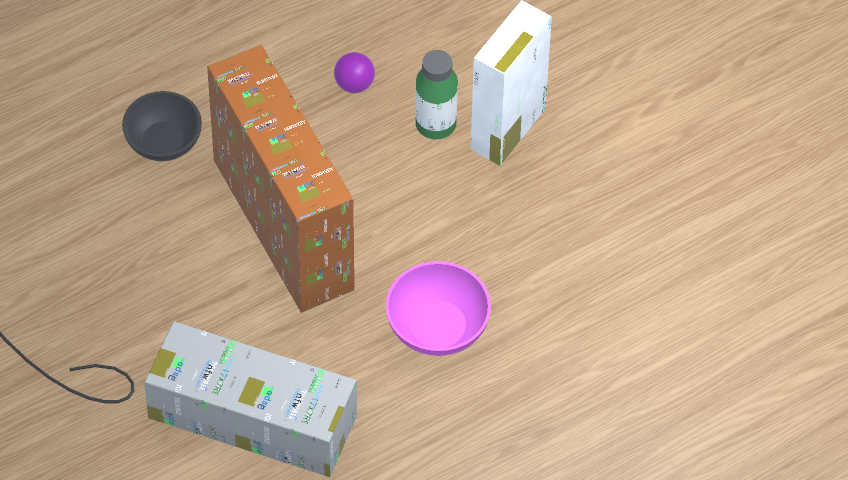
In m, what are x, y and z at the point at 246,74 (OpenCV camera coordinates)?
(-0.173, -0.161, 3.489)

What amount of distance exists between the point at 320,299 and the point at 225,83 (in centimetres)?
23.5

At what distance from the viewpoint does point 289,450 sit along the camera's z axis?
3420 mm

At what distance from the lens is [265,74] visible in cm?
348.9

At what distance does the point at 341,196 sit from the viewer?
3.413 meters

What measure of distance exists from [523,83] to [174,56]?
38.4cm

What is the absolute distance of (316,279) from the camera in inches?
137.75

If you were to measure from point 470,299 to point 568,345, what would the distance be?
0.350 feet

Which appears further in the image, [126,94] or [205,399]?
[126,94]

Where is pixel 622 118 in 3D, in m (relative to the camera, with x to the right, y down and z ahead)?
(0.203, -0.124, 3.667)

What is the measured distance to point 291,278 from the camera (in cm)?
351.6

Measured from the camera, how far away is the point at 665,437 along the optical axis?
346.4 centimetres

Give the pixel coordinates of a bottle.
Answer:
(436, 96)

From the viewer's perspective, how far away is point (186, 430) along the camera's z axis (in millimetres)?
3462

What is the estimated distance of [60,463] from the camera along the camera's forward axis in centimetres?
344.2

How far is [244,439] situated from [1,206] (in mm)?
377

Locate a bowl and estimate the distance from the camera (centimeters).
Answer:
(438, 308), 353.6 centimeters
